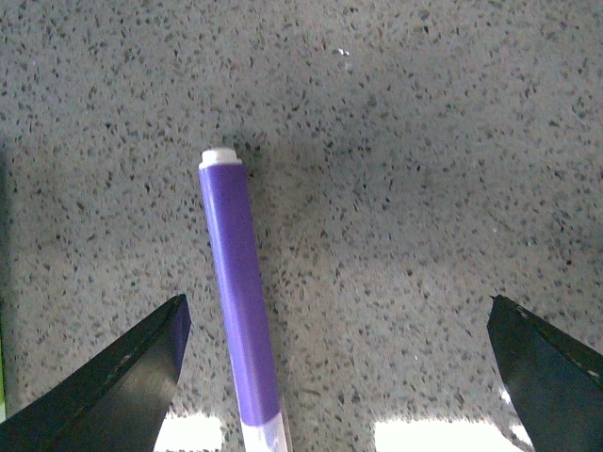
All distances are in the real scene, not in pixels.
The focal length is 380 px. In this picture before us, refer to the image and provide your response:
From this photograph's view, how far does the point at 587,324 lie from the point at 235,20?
168mm

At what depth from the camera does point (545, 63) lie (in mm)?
130

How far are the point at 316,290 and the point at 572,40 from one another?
0.410 feet

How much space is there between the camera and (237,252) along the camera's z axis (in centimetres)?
13.0

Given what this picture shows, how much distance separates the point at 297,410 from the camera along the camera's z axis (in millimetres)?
141

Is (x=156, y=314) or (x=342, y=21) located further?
(x=342, y=21)

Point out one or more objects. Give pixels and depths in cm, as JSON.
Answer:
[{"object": "purple pen", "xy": [241, 311], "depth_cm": 13.1}]

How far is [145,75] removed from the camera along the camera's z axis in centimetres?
13.9

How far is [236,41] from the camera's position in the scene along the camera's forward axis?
136 mm

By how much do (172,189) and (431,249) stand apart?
0.098 m

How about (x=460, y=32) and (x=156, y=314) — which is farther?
(x=460, y=32)

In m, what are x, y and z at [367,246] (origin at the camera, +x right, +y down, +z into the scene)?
(0.024, 0.005, 0.137)

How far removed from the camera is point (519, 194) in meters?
0.132

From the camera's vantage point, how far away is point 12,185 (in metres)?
0.145

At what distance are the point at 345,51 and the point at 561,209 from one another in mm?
95

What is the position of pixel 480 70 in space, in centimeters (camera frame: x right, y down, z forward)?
(6.3, -5.7, 13.1)

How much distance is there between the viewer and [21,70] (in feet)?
0.466
